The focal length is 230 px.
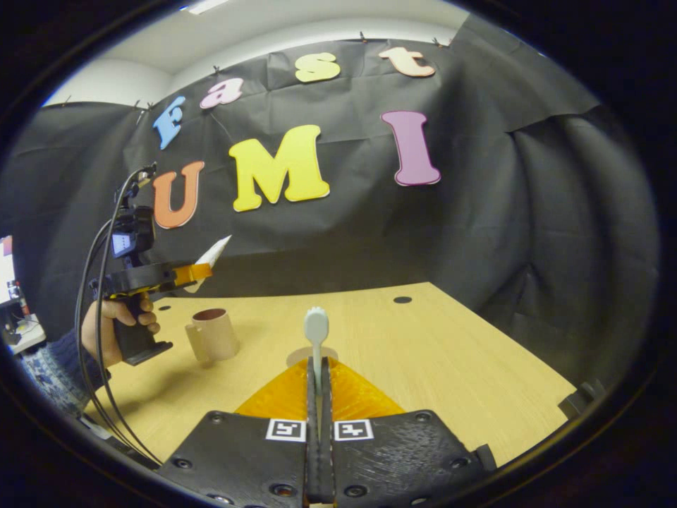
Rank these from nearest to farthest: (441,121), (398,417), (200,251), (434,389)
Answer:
(398,417) < (434,389) < (441,121) < (200,251)

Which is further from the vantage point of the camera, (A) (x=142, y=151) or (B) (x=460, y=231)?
(A) (x=142, y=151)

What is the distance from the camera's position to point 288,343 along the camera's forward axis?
15.22 inches

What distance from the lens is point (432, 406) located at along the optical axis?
18.6 cm

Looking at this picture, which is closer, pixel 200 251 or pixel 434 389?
pixel 434 389

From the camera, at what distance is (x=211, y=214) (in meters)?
0.753

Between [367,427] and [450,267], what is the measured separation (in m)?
0.740

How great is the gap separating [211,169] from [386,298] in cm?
83.3

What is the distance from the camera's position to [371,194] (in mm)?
687

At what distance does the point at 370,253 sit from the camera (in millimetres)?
726

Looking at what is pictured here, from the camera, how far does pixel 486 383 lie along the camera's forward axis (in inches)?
7.84

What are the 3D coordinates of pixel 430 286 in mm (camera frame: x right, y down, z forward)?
(292, 112, 673)

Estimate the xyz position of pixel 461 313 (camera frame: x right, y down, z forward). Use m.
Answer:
(0.272, 0.144, 0.431)

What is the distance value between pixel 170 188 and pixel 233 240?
1.537 ft

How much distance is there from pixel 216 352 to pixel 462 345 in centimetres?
41.0

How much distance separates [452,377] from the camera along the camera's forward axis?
0.234 m

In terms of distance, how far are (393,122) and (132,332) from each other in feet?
2.861

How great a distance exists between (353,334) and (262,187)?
61.9 centimetres

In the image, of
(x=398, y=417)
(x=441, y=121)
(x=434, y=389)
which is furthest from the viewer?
(x=441, y=121)

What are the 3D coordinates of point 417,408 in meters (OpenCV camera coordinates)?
(0.094, 0.195, 0.188)

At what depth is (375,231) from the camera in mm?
711

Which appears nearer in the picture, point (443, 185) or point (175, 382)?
point (175, 382)

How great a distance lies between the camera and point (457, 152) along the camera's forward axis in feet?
2.080
